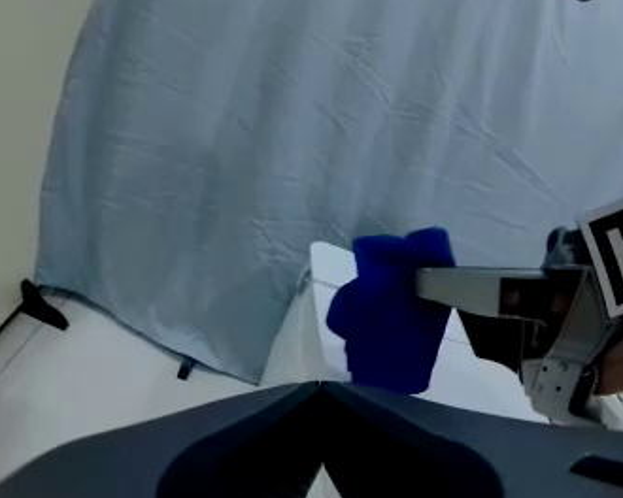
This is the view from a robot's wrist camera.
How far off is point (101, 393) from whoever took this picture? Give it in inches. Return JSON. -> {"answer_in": 23.4}
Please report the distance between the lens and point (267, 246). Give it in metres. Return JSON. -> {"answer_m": 0.632}
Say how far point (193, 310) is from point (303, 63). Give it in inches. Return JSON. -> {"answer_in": 25.0}
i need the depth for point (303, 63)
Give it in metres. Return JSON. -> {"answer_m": 0.502}
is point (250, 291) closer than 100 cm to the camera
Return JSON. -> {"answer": true}
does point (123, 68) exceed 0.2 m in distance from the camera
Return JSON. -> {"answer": true}
